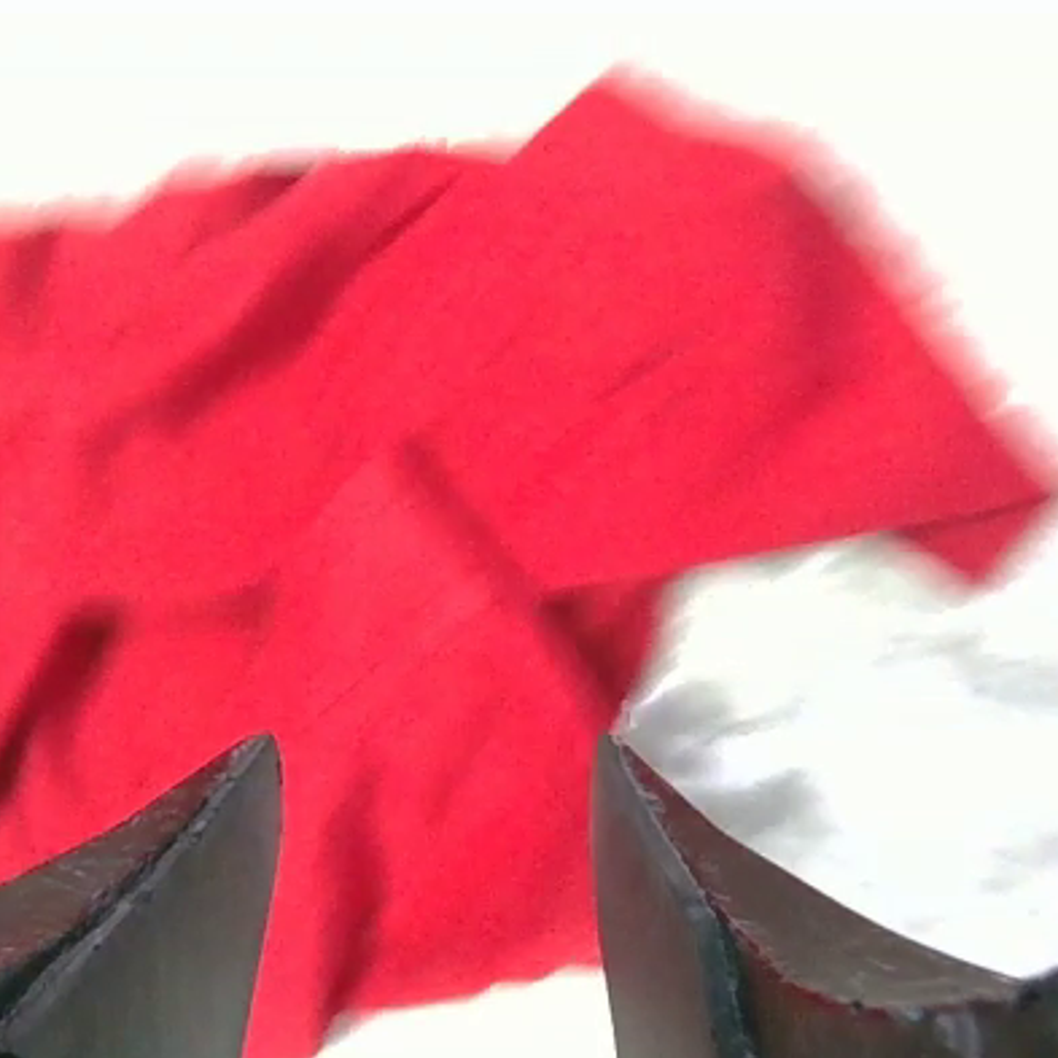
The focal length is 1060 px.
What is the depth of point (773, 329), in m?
0.206
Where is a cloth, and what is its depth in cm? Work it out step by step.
Position in the image: (262, 504)
Opposite edges: (250, 172), (372, 1013)
Span in the image = √((372 − 250)² + (1013 − 172)²) = 850 px
Physical span ≈ 21.2 cm
Distance = focal length × physical span ÷ span in the image = 1060 × 21.2 ÷ 850 = 26.4 cm
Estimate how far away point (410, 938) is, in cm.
26.5
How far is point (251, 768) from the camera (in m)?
0.133
